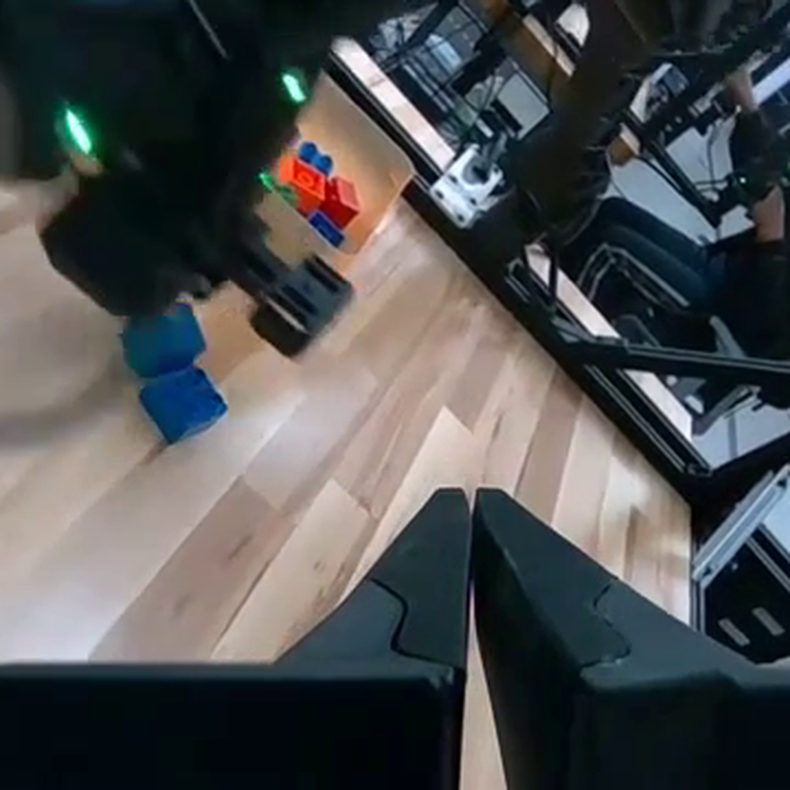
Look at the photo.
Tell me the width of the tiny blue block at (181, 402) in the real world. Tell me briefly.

Width-wise, the tiny blue block at (181, 402) comes in at 0.036 metres.

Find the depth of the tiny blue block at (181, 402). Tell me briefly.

From the viewpoint of this photo, the tiny blue block at (181, 402) is 0.367 metres away.

